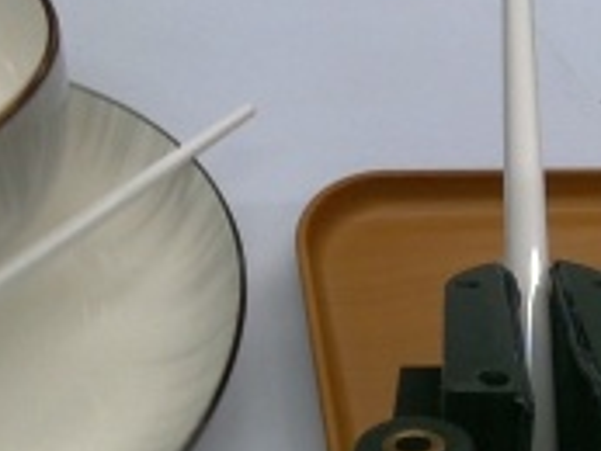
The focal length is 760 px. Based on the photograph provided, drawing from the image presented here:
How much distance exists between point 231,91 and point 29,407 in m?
0.15

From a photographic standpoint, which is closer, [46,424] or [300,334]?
[46,424]

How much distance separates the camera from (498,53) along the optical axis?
33.6cm

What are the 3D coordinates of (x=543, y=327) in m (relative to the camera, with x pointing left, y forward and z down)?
(-0.031, 0.093, 0.013)

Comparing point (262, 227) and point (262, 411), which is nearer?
point (262, 411)

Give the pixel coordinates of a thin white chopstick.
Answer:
(515,91)

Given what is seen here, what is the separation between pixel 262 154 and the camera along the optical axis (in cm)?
27.3

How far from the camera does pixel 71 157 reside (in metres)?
0.23

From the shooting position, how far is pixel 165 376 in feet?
0.63

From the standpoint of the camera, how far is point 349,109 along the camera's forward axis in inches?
11.65

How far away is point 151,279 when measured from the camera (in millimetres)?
217

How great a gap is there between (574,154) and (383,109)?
78mm

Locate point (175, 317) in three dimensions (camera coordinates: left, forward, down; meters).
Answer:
(0.031, 0.204, 0.024)

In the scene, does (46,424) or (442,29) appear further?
(442,29)

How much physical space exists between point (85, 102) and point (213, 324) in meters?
0.08

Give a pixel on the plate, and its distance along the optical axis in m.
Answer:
(112, 390), 0.194 m

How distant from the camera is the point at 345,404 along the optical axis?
0.20 meters

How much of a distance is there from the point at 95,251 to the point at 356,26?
0.560 ft

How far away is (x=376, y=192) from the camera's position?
9.86 inches
